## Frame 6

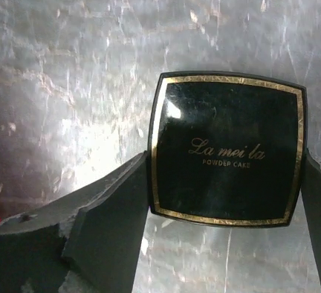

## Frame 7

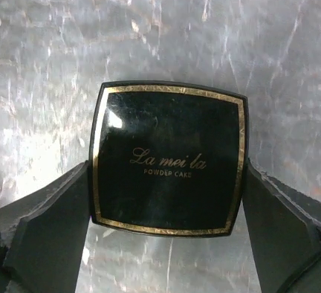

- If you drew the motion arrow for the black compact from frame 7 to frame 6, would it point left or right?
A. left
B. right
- B
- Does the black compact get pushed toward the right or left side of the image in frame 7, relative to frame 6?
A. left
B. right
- A
